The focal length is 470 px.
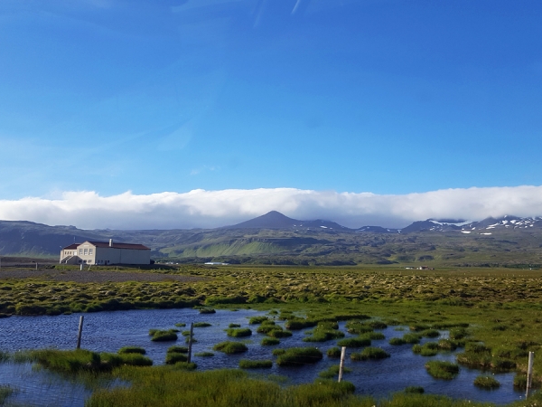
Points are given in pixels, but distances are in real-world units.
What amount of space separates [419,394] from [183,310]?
33.7 meters

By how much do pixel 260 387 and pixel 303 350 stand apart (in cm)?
756

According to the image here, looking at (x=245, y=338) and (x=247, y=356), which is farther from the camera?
(x=245, y=338)

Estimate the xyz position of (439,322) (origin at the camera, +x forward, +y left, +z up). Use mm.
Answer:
(37123, -13627, -9628)

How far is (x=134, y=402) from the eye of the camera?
1626cm

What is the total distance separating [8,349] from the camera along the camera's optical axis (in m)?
26.4

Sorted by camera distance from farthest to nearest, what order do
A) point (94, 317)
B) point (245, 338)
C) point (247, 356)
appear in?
1. point (94, 317)
2. point (245, 338)
3. point (247, 356)

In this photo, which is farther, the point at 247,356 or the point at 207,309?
the point at 207,309

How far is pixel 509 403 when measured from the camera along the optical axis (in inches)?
672

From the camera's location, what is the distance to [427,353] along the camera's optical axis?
85.1 feet

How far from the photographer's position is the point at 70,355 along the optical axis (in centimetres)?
2261

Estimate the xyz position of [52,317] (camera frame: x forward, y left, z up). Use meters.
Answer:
(39.80, 17.98, -9.48)

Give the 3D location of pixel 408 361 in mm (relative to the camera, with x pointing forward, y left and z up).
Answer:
(24446, -7314, -8376)

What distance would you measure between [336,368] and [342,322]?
656 inches

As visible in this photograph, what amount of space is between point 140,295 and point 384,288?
35384mm

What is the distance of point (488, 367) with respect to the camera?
23.1 metres

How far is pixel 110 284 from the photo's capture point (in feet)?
229

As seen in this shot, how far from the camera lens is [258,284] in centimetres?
7791

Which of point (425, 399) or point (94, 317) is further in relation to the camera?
point (94, 317)

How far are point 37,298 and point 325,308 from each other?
96.9 ft

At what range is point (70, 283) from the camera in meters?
69.0

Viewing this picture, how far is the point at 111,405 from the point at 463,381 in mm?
14816

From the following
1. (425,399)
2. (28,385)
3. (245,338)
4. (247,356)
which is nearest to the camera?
(425,399)
